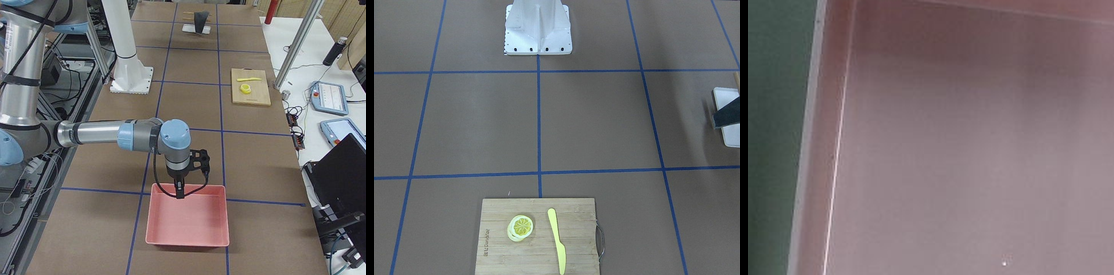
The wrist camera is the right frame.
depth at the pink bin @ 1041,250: 39.2 cm
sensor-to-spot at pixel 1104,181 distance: 39.8 cm
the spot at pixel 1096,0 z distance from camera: 37.4 cm
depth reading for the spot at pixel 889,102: 38.8 cm
